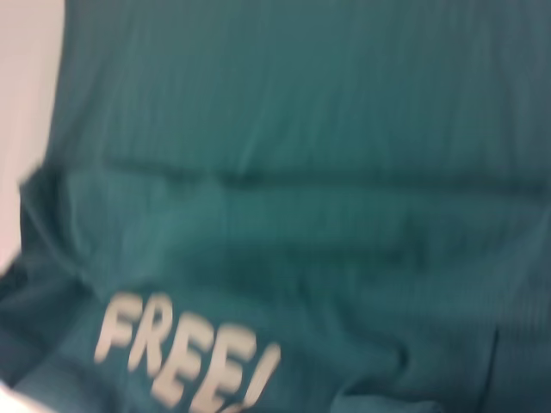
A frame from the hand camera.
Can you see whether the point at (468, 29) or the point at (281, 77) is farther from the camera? the point at (281, 77)
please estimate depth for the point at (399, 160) approx. 0.306 m
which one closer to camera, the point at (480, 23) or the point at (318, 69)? the point at (480, 23)
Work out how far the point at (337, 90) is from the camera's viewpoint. approx. 0.335 m
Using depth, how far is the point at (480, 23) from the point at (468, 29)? approx. 0.007 m
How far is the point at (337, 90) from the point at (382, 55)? approx. 0.035 m
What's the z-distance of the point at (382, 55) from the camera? approx. 0.318 m
